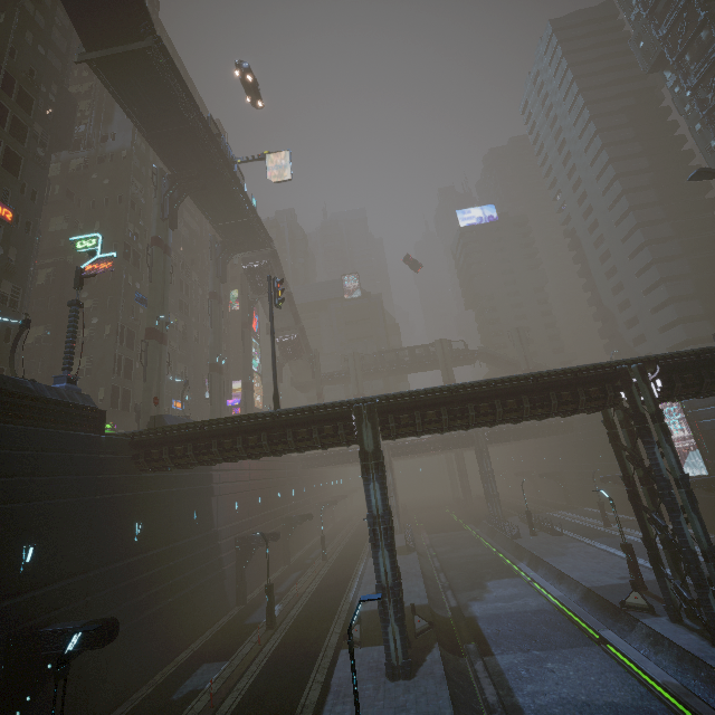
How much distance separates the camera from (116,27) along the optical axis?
24.0 meters

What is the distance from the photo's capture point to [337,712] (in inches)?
543

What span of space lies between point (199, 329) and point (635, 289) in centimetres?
6507

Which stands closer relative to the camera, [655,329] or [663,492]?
[663,492]

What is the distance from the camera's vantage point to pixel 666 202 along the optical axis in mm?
53531

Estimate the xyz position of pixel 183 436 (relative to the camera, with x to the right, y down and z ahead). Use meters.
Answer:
(-9.14, 4.14, 18.81)

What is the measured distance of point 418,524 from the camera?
57.1 metres

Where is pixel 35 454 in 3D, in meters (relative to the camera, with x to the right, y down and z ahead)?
(-12.64, 3.79, 14.02)

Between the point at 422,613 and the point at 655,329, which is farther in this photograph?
the point at 655,329

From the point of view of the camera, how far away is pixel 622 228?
54.6 metres

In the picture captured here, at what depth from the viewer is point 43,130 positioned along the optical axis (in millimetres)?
30484

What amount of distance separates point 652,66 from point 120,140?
209ft

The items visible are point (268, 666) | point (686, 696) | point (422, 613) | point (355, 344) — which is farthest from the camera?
point (355, 344)

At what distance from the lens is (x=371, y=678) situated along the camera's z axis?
15.7m

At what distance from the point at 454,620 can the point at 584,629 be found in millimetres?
6873

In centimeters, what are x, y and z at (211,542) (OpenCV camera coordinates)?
(-1044, 1324, 2561)

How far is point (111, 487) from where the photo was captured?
1744 cm

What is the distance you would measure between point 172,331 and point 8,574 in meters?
35.6

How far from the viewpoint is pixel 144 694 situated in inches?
665

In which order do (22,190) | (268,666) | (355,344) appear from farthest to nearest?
(355,344) > (22,190) > (268,666)

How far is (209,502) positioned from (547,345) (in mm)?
75748

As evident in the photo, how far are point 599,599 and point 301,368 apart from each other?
174 ft

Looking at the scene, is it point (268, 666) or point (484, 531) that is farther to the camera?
point (484, 531)
